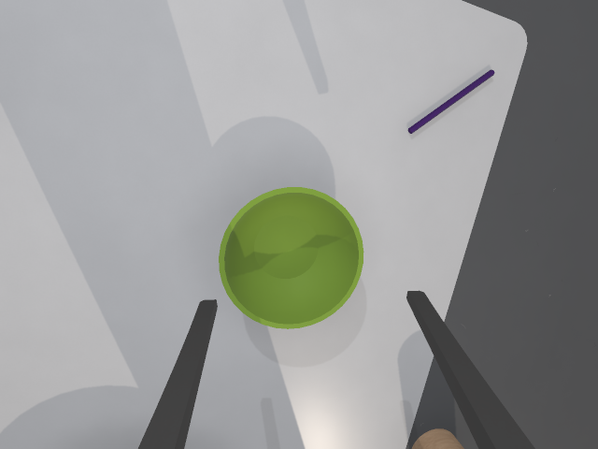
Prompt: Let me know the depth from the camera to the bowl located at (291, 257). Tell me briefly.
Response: Roughly 208 millimeters from the viewpoint.

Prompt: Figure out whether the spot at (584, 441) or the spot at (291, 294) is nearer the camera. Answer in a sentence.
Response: The spot at (291, 294) sits closer.

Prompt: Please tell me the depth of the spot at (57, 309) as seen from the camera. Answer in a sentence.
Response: It's roughly 192 millimeters from the lens.

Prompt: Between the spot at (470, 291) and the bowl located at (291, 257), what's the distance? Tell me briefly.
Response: approx 145 millimeters

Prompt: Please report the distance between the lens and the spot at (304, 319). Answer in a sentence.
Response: That's 187 millimeters.

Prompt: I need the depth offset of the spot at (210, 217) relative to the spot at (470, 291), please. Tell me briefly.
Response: Looks like -43 millimeters.

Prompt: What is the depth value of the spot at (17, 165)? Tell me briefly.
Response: Close to 175 millimeters.

